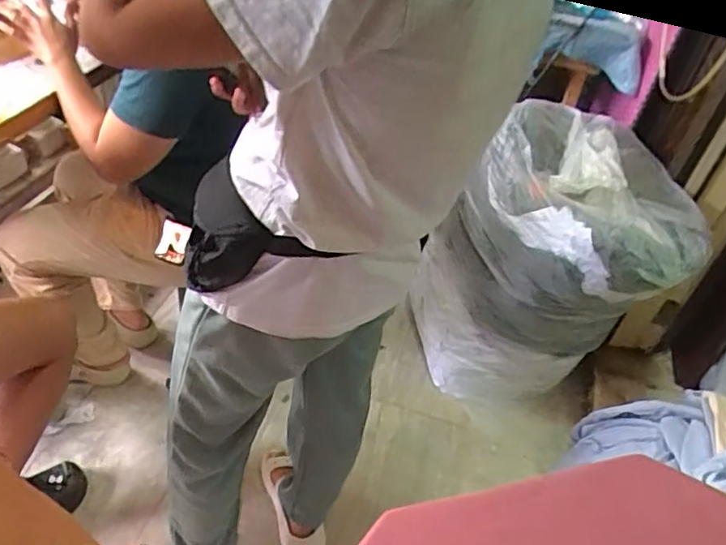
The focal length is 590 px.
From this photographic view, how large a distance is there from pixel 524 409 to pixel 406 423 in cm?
36.2

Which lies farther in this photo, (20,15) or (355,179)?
(20,15)

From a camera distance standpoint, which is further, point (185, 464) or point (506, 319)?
point (506, 319)

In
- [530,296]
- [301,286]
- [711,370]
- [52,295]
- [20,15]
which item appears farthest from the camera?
[711,370]

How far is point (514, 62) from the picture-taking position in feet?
1.98

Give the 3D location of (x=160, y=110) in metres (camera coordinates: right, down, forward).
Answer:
(-0.309, -0.247, 0.900)

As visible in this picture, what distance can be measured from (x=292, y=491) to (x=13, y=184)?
4.629 ft

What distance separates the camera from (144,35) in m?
0.50

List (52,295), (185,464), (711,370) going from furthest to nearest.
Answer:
1. (711,370)
2. (52,295)
3. (185,464)

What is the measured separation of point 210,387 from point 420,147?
18.01 inches

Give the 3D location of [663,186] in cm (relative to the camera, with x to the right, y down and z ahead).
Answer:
(68.1, -19.4, 136.2)

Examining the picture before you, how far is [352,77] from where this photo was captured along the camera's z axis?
476 mm

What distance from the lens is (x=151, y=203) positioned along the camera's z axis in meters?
1.10

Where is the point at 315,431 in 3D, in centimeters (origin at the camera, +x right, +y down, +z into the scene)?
(-8.4, 28.3, 105.0)

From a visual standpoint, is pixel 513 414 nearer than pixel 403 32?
No

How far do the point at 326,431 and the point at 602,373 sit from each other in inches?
42.33

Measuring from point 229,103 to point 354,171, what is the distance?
9.31 inches

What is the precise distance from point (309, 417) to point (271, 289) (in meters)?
0.45

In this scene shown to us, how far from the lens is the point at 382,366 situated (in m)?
1.58

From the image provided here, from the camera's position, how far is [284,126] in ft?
1.80

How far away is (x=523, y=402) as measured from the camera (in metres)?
1.61

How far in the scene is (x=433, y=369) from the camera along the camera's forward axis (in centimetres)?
159.3

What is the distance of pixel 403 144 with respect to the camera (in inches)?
21.02
